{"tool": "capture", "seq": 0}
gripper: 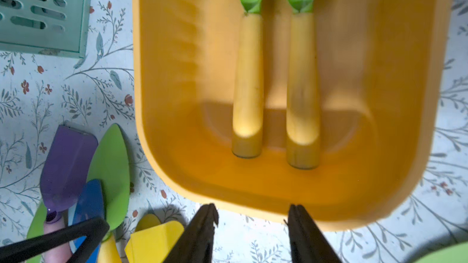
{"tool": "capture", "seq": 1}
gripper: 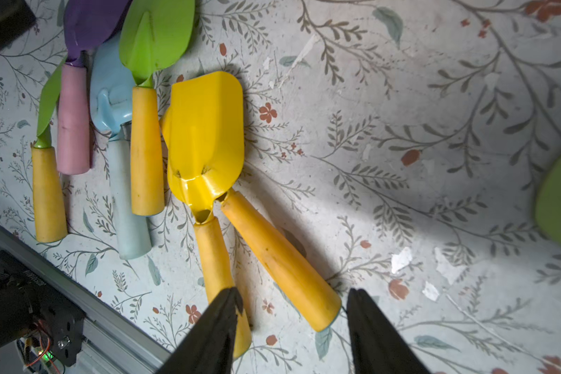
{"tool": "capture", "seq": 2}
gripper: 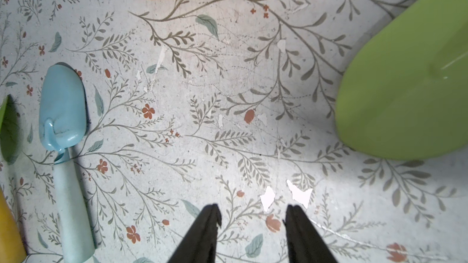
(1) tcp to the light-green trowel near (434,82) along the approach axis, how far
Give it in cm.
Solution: 4.6 centimeters
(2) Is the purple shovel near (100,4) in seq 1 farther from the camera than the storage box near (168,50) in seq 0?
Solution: yes
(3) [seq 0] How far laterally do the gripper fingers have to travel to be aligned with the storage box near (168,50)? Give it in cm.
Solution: 6.7 centimeters left
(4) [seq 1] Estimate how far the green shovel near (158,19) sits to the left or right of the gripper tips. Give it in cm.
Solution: 10.9 centimeters left
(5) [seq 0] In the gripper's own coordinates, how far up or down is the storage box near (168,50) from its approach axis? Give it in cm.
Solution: 5.2 centimeters up
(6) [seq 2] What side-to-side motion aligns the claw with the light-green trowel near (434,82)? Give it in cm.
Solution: 10.3 centimeters right
